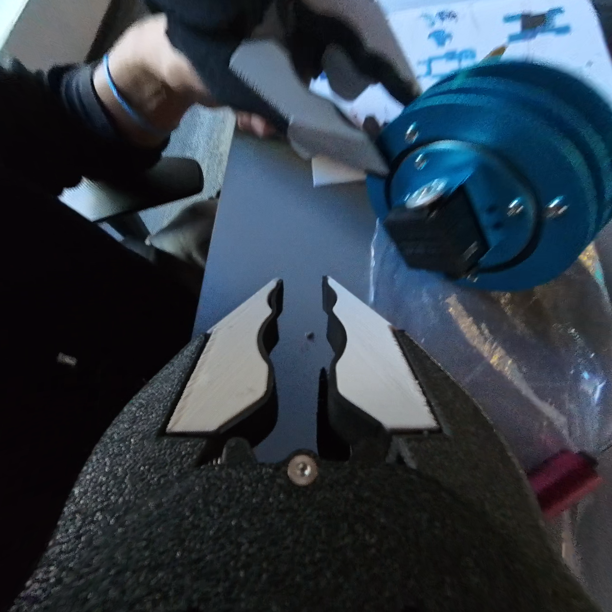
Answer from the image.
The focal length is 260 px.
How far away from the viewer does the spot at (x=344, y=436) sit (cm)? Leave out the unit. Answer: 7.6
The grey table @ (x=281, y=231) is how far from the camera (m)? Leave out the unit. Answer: 0.222
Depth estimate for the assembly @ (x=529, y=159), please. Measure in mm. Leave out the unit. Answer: 105
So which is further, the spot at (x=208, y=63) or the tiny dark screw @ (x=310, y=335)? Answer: tiny dark screw @ (x=310, y=335)
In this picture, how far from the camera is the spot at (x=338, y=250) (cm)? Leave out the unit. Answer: 21.4
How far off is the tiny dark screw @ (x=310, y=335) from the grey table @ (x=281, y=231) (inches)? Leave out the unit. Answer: 3.7
